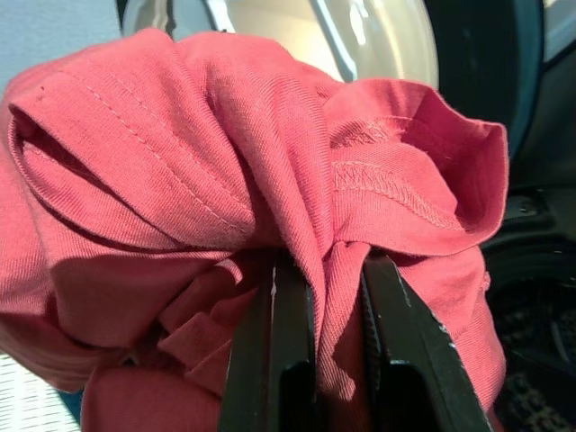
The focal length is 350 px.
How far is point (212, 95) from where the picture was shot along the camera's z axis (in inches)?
3.52

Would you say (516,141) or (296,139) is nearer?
(296,139)

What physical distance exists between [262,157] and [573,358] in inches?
15.13

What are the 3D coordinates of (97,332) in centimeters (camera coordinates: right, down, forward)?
(-5.9, 3.6, 11.0)

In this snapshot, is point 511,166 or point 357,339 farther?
point 511,166

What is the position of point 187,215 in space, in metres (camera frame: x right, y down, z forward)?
(-0.026, -0.001, 0.092)

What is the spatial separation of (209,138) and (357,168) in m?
0.04

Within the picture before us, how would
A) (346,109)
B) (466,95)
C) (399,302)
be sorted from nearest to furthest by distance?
(399,302) → (346,109) → (466,95)

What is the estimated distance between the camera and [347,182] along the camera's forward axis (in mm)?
106

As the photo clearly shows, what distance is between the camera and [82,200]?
0.09 metres

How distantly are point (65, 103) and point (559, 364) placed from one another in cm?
43.5

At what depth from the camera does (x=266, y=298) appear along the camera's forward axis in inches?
3.42

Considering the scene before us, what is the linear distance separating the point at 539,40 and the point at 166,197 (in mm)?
265

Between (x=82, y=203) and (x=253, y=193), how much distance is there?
1.73 inches

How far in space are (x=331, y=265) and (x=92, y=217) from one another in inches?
2.51

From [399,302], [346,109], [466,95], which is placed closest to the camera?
[399,302]

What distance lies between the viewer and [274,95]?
0.287 ft

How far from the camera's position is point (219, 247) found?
0.329 feet

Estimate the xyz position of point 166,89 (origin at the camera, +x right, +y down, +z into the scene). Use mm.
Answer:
(-31, -33, 90)

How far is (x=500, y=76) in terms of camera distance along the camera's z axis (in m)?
0.24

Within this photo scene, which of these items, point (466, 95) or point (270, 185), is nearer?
point (270, 185)

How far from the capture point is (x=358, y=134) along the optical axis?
4.52 inches

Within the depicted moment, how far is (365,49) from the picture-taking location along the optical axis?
0.881 feet
